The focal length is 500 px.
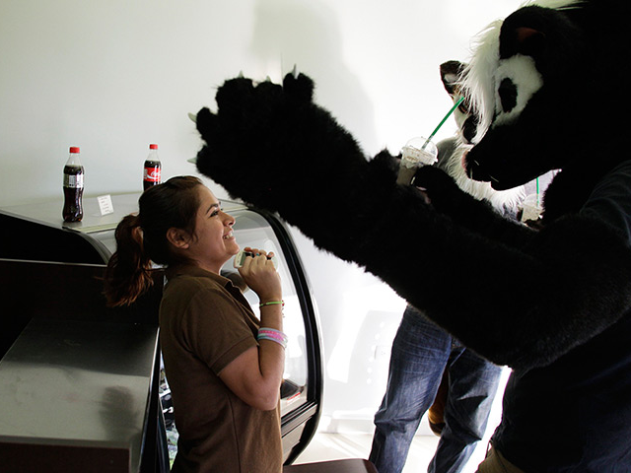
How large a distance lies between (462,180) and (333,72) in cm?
99

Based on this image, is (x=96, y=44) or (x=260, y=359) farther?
(x=96, y=44)

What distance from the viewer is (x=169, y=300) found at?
3.41ft

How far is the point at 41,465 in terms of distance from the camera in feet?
2.05

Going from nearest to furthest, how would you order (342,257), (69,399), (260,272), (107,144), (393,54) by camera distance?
(342,257) < (69,399) < (260,272) < (107,144) < (393,54)

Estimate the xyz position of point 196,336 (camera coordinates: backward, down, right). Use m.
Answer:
(-0.99, 0.20, -0.23)

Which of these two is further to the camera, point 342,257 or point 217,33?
point 217,33

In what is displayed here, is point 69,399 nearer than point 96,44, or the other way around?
point 69,399

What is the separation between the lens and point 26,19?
1.82 meters

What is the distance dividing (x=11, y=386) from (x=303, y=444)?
52.6 inches

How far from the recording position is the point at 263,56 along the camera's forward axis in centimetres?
223

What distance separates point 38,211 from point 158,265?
0.56m

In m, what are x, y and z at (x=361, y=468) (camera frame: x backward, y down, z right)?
(-1.42, 0.66, 0.13)

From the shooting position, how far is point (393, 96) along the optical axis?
250 cm

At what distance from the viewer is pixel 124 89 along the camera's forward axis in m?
2.01

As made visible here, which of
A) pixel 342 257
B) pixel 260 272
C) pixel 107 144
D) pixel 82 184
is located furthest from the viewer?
pixel 107 144

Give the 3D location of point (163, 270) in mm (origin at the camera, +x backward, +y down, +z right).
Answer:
(-1289, 88, -393)

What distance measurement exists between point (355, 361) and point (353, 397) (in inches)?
8.6

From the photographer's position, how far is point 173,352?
1.01m

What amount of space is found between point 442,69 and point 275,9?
0.78 m

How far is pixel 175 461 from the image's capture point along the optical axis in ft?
3.57

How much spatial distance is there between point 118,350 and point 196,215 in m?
0.35

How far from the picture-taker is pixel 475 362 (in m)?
1.95
